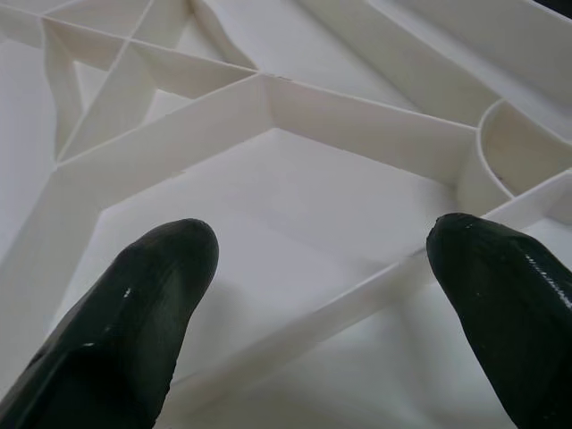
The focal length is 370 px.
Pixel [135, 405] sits 6.0 cm from the camera.
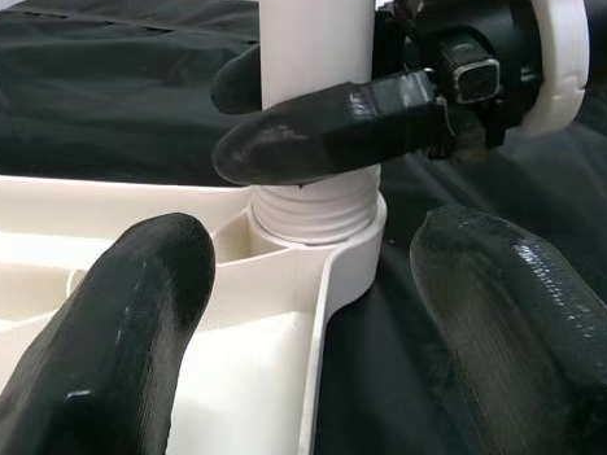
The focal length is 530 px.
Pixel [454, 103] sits 15.8 cm from the camera.
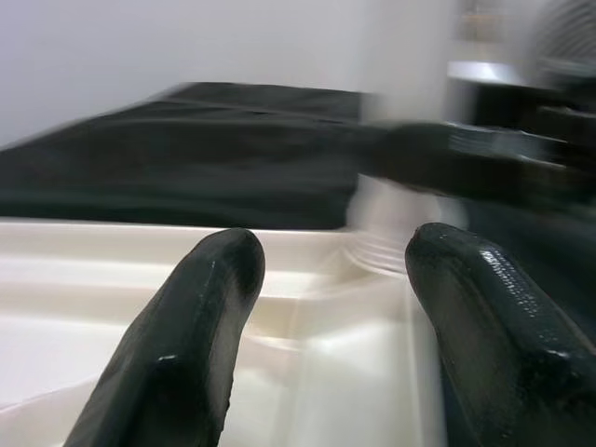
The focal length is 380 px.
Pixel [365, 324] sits 19.5 cm from the camera.
